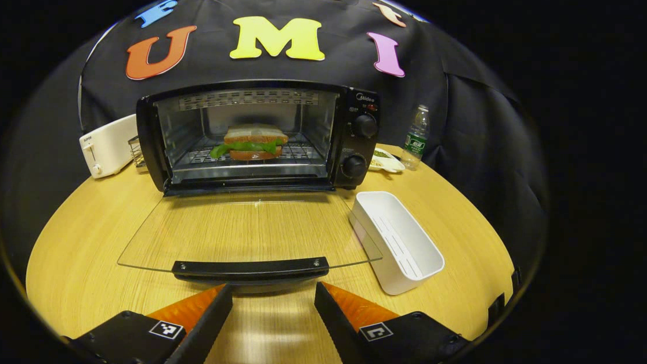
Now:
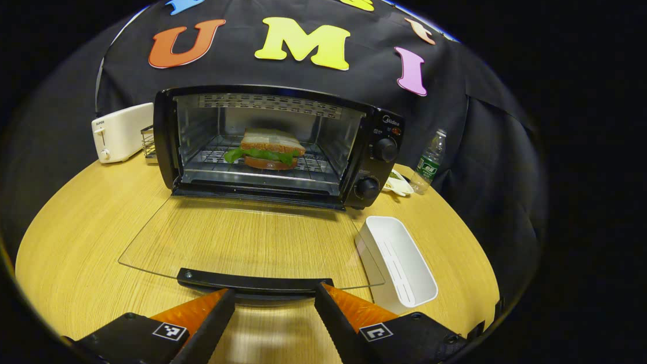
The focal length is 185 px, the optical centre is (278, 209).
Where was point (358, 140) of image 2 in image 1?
[337, 120]
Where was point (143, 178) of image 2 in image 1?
[136, 187]
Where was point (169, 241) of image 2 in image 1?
[165, 240]
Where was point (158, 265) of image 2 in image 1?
[156, 263]
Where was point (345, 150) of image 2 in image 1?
[326, 132]
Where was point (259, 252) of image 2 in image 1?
[253, 240]
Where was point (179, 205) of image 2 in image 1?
[172, 206]
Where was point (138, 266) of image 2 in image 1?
[137, 265]
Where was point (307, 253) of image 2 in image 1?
[302, 236]
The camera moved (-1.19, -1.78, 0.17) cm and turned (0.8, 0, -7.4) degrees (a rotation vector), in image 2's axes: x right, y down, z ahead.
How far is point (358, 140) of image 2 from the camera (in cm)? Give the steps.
Match in image 1: (337, 120)
Lens distortion: too large to triangulate
Depth ≈ 21.2 cm
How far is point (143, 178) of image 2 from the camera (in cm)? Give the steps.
Match in image 1: (136, 187)
Lens distortion: too large to triangulate
Depth ≈ 31.5 cm
